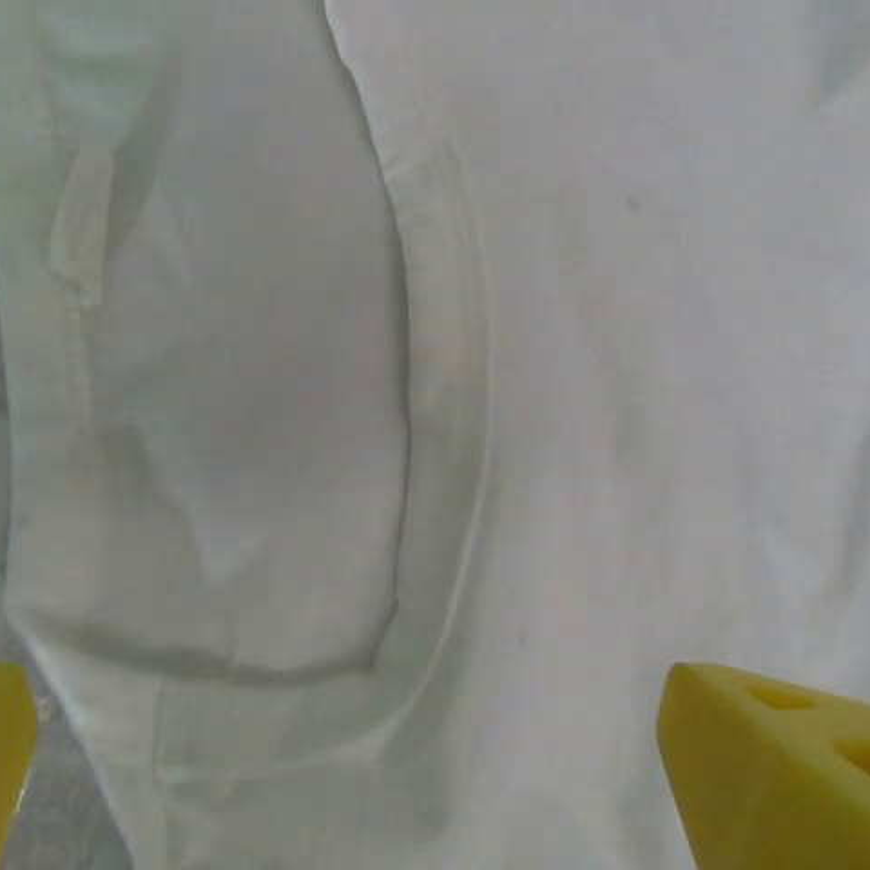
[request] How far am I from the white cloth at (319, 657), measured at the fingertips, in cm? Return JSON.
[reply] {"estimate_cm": 6.8}
